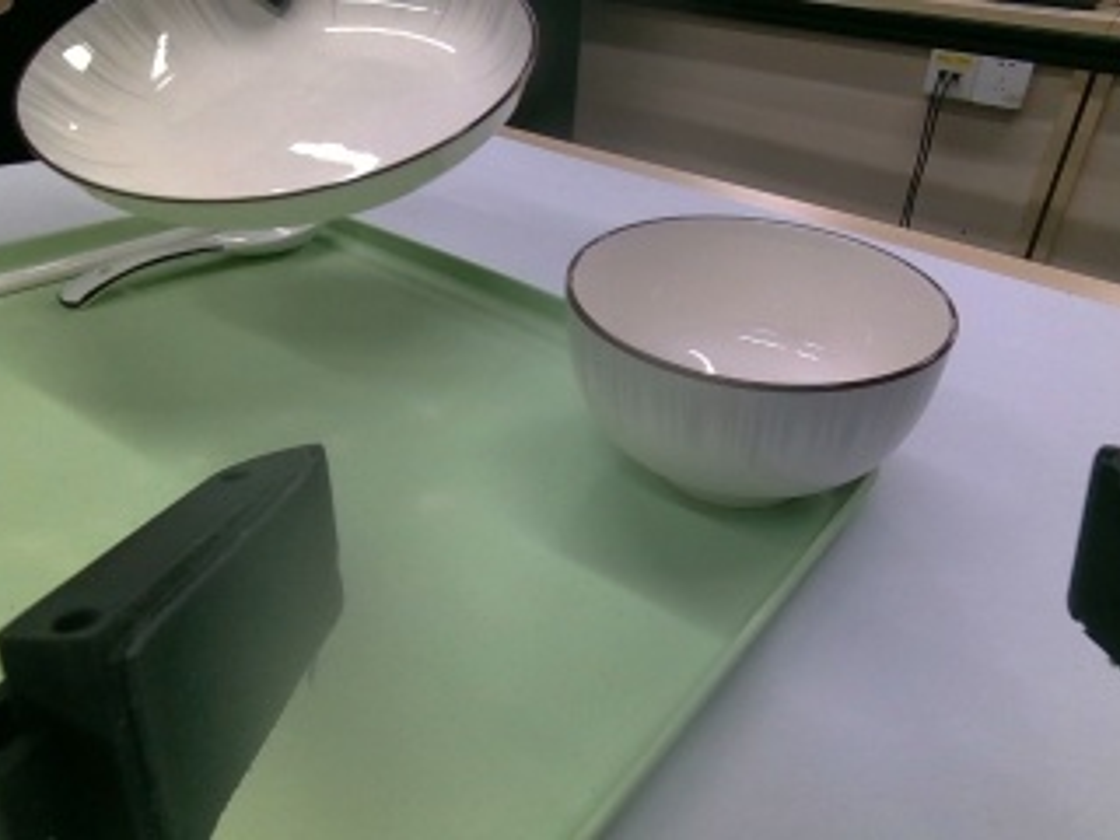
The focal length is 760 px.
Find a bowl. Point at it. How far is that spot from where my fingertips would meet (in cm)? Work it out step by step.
Where the fingertips would meet: pixel (696, 463), depth ≈ 11.2 cm
Bowl: pixel (761, 351), depth ≈ 28.3 cm
Forward = object depth − fingertip depth = 28.3 − 11.2 = 17.1 cm
Right of the fingertips ≈ 3.8 cm
Down from the fingertips ≈ -3.2 cm
Straight-line distance = √(forward² + right² + down²) = √(17.1² + 3.8² + (-3.2)²) = 17.8 cm
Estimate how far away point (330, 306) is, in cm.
33.9
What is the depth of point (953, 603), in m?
0.218
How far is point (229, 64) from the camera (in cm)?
32.3
